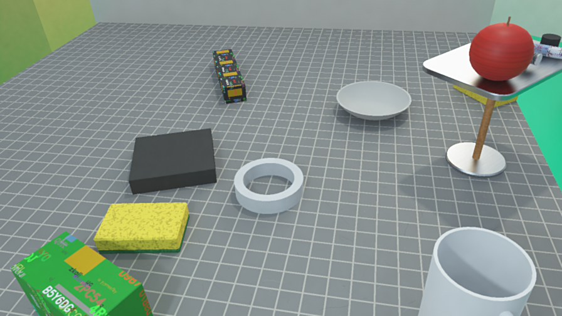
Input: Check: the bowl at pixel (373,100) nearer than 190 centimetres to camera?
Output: Yep.
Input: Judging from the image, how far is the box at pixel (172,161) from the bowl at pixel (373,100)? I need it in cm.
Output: 41
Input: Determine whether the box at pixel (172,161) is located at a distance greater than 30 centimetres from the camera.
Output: Yep.
